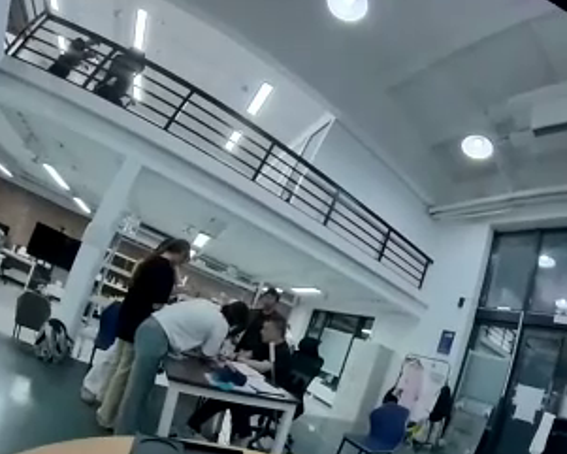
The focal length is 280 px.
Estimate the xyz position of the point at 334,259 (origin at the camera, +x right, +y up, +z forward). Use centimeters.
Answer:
(71.9, -44.7, 410.5)

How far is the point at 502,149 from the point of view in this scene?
3799mm

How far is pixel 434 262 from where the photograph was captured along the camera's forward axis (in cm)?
499.3

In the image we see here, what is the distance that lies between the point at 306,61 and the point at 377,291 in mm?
3735

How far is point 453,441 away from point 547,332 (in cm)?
228.1

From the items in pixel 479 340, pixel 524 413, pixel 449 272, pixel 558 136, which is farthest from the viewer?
pixel 449 272

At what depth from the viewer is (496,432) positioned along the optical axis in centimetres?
249.8

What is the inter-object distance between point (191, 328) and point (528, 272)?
481.4 cm

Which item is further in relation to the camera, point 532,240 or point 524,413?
point 532,240

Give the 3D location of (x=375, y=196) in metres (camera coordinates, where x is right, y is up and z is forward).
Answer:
(1.572, 0.578, 4.948)

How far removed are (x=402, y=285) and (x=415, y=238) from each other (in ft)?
3.836

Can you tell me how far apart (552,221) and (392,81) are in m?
3.371

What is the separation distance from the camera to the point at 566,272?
9.652 feet

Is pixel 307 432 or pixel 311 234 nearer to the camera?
pixel 307 432

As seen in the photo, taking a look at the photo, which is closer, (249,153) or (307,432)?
(307,432)

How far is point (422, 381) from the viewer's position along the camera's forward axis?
3.598 meters

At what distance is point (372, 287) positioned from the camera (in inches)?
170.01

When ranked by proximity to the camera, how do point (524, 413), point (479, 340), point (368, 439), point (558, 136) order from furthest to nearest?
point (479, 340)
point (558, 136)
point (524, 413)
point (368, 439)

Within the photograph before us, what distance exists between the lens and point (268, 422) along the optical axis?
2.176 m

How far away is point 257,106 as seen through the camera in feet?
19.104

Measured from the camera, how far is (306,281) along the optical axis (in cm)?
545.3

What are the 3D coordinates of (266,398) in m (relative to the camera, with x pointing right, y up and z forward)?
(-0.139, -0.907, 1.388)

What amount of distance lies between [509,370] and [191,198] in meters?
5.108
